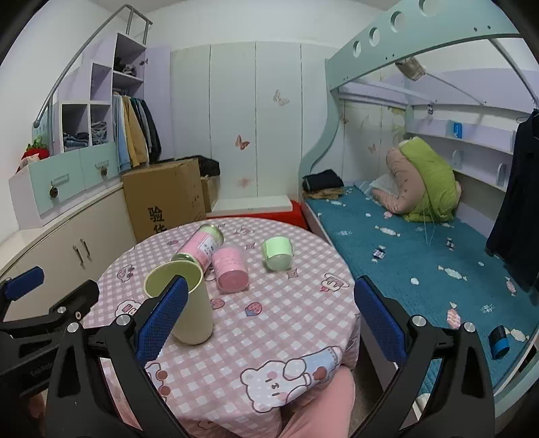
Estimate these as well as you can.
Input: Does the pink canister near (229, 263) measure less than 3 cm from side to side?
Output: no
Input: I need the actual distance from the teal mattress near (423, 276) to the pale green cup near (193, 327), not the on-screen one. Answer in centimeters. Number only.
Output: 90.2
Input: I want to know how far the pale green cup near (193, 327) is from the camera. Answer in centimeters. Number only.
Output: 22.4
